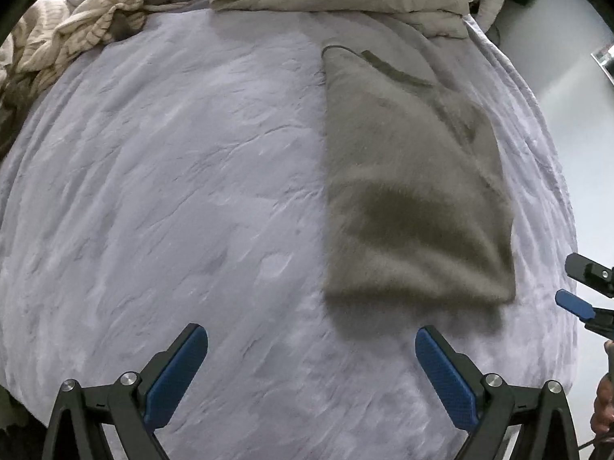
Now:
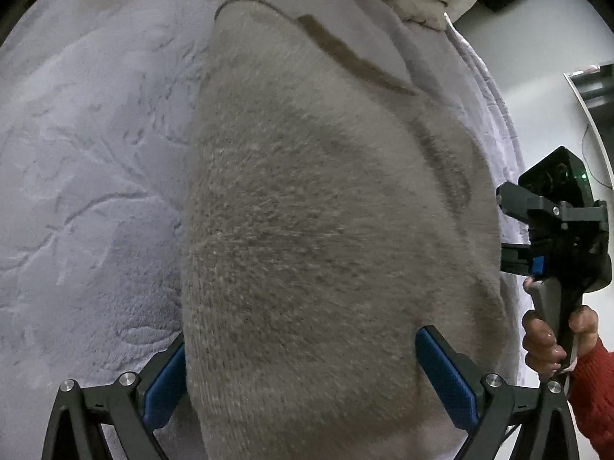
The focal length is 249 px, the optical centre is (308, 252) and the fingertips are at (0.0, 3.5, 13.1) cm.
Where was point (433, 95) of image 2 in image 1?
[449, 84]
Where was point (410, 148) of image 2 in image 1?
[431, 115]
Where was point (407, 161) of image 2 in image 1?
[431, 122]
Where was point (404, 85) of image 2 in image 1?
[425, 82]
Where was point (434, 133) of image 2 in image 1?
[442, 102]
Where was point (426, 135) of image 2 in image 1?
[439, 106]
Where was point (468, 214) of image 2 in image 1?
[470, 143]
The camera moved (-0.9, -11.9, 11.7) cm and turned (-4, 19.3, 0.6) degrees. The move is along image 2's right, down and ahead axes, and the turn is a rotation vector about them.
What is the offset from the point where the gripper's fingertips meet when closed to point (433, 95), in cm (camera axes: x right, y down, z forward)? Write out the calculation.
Same point in image 1: (449, 84)
Lens distortion: too large to triangulate
Depth by eye ≈ 19.1 cm
Right of the camera ≈ 12.6 cm
Down from the camera ≈ -15.9 cm
From the fingertips = (right, down, depth) - fingertips = (12.6, -15.9, 19.1) - (0.0, 3.5, 13.1) = (12.6, -19.4, 6.0) cm
Is that point where the fingertips would close? no
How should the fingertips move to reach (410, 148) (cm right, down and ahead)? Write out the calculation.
Same point in image 1: (431, 115)
Lens distortion: too large to triangulate
Depth by eye ≈ 12.4 cm
Right of the camera ≈ 5.8 cm
Down from the camera ≈ -5.9 cm
From the fingertips = (right, down, depth) - fingertips = (5.8, -5.9, 12.4) - (0.0, 3.5, 13.1) = (5.8, -9.4, -0.7) cm
Is that point where the fingertips would close? no
